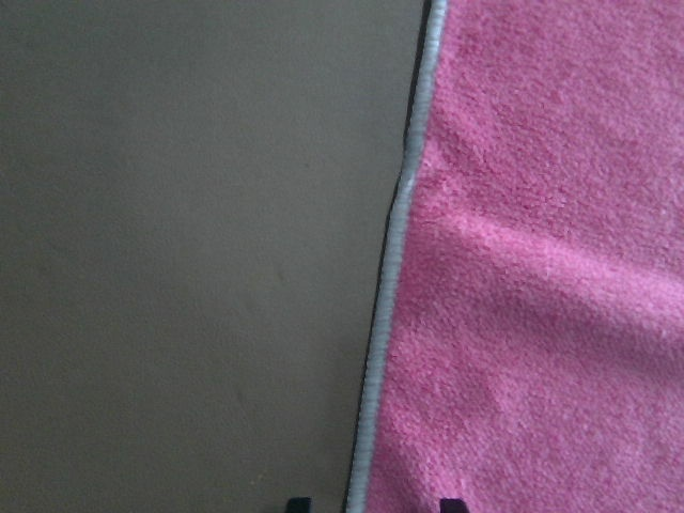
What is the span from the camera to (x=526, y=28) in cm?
18.2

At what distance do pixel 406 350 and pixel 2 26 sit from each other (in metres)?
0.166

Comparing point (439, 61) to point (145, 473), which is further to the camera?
point (439, 61)

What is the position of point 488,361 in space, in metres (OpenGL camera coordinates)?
(0.049, -0.035, -0.168)

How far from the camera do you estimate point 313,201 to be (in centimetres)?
16.6

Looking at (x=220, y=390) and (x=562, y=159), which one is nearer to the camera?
(x=220, y=390)

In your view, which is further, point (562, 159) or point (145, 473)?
point (562, 159)

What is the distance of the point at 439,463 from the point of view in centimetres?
16.1

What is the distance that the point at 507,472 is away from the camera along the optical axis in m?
0.165

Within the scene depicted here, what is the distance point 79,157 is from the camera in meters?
0.156

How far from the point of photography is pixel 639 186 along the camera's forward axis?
0.182 meters

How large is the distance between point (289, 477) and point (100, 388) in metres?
0.064

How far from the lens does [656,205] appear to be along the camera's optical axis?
18.2cm

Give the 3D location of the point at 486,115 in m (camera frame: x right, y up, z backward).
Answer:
(0.051, 0.051, -0.176)

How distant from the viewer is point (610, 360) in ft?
0.566

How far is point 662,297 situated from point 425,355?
89mm

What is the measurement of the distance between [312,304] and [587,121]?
0.395 ft

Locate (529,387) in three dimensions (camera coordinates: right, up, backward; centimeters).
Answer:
(6.3, -4.3, -16.8)

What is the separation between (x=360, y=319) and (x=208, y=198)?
6.3 centimetres

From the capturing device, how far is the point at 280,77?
16.8 centimetres

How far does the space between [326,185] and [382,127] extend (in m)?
0.029
